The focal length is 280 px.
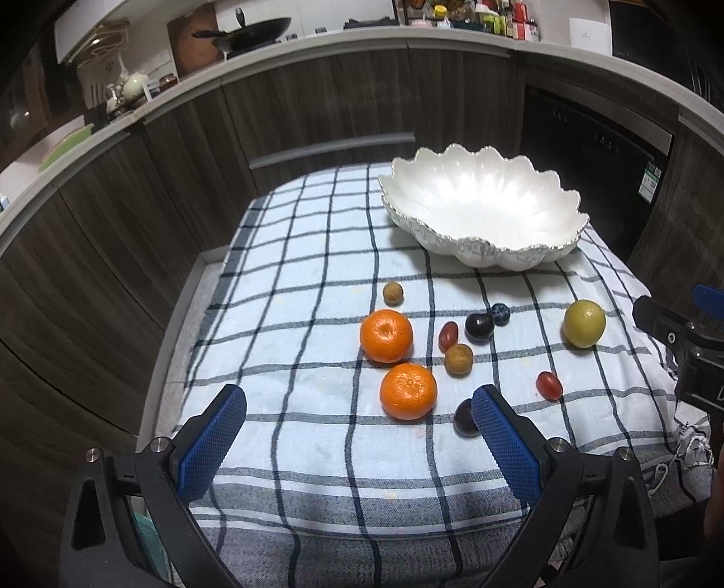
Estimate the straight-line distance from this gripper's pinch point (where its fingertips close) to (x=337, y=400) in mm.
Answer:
110

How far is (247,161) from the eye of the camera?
32.96 inches

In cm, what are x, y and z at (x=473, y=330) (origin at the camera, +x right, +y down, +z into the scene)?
(10.5, 2.1, 23.8)

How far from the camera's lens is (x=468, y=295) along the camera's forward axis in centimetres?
28.5

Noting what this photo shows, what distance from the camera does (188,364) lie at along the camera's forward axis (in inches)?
10.54

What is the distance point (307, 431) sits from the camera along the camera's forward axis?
0.215m

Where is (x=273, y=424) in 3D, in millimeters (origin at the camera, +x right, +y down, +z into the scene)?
(-74, 102, 221)

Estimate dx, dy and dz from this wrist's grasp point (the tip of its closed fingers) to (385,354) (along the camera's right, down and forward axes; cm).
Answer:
(2.3, 0.4, 9.7)

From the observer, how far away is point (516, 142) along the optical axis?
77.8 cm

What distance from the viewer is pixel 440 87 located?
2.165 ft

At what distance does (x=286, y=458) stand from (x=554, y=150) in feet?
3.201

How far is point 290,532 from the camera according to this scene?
165 mm

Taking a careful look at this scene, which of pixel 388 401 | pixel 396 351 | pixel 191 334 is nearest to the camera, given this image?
pixel 388 401

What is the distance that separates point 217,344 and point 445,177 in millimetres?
414

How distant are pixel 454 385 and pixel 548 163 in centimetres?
85.7

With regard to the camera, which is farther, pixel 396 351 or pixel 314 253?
pixel 314 253

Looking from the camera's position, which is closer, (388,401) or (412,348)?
(388,401)

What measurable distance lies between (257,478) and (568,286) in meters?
0.386

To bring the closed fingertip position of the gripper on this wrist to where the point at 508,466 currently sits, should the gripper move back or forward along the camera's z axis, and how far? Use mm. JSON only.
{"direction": "back", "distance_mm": 60}

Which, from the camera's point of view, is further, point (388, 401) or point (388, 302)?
point (388, 302)

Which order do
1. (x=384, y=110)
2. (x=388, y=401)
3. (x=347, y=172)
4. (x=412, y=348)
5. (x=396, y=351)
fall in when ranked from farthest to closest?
(x=384, y=110) → (x=347, y=172) → (x=412, y=348) → (x=396, y=351) → (x=388, y=401)

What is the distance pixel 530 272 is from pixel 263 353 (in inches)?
12.59

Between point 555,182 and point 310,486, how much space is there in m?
0.489

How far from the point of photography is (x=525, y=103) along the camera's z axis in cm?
62.4

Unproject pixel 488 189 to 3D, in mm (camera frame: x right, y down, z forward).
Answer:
(215, -197, 394)

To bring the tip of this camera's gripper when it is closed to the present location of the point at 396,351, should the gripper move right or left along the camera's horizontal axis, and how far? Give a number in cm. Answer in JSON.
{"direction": "right", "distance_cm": 3.2}

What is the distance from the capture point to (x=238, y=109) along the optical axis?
0.678m
